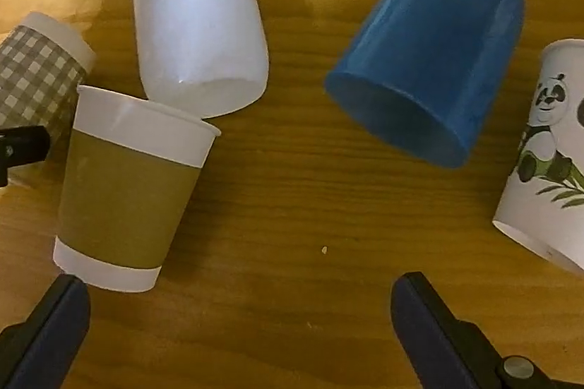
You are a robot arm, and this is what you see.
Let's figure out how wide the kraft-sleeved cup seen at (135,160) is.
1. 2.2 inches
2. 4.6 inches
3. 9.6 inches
1. 2.2 inches
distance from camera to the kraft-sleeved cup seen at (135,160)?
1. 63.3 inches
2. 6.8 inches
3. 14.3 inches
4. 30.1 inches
2. 6.8 inches
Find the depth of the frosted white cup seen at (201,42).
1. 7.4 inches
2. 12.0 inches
1. 7.4 inches
